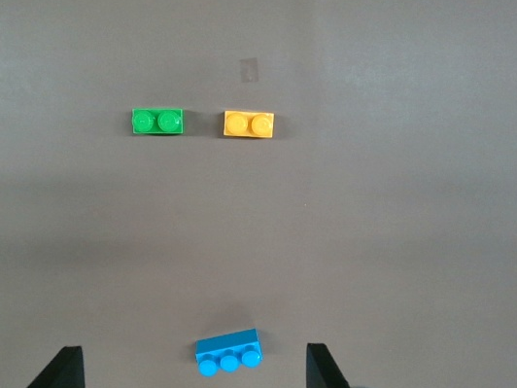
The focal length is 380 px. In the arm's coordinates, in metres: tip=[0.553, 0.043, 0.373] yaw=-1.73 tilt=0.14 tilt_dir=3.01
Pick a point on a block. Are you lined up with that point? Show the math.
Block: pixel (224, 351)
Where the gripper would land: (212, 191)
Error right in the image ≈ 0.013 m
Error up in the image ≈ -0.228 m
Image right, in the arm's axes = (cos(yaw), sin(yaw)) = (cos(-1.73), sin(-1.73)) = (-0.159, -0.987)
Image up, in the arm's axes = (-sin(yaw), cos(yaw)) = (0.987, -0.159)
Move = error right * image right + error up * image up = 0.013 * (-0.159, -0.987) + (-0.228) * (0.987, -0.159) = (-0.227, 0.023) m
Target = tip + move = (0.553, 0.043) + (-0.227, 0.023) = (0.326, 0.066) m
Length of the move = sqrt((-0.227)^2 + 0.023^2) = 0.228 m
Lined up (within 0.02 m)? 0.228 >= 0.02, so no
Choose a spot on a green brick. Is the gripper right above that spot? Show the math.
Green brick: pixel (147, 120)
Where the gripper would land: (212, 191)
Error right in the image ≈ -0.077 m
Error up in the image ≈ 0.100 m
Image right, in the arm's axes = (cos(yaw), sin(yaw)) = (cos(-1.73), sin(-1.73)) = (-0.159, -0.987)
Image up, in the arm's axes = (-sin(yaw), cos(yaw)) = (0.987, -0.159)
Move = error right * image right + error up * image up = -0.077 * (-0.159, -0.987) + 0.100 * (0.987, -0.159) = (0.111, 0.060) m
Target = tip + move = (0.553, 0.043) + (0.111, 0.060) = (0.664, 0.103) m
Length of the move = sqrt(0.111^2 + 0.060^2) = 0.126 m
Lined up (within 0.02 m)? 0.126 >= 0.02, so no
